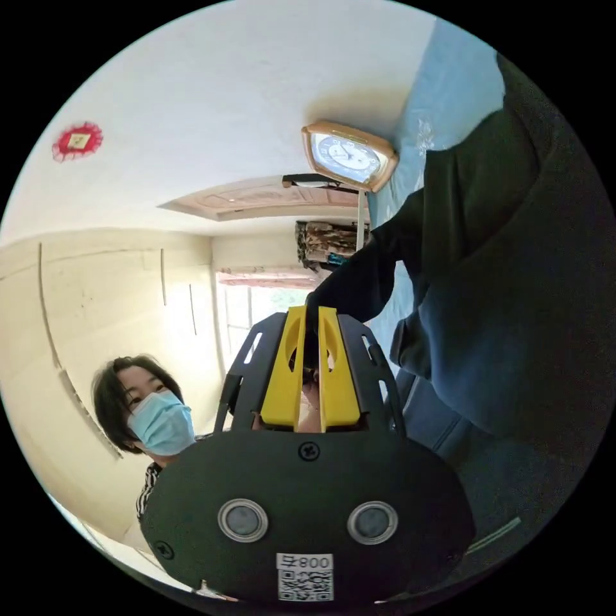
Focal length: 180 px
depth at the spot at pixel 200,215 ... 1.49 m.
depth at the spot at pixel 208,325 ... 3.09 m.
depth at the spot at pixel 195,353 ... 2.75 m.
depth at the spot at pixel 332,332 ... 0.10 m.
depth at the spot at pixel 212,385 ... 3.25 m.
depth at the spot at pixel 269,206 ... 1.59 m.
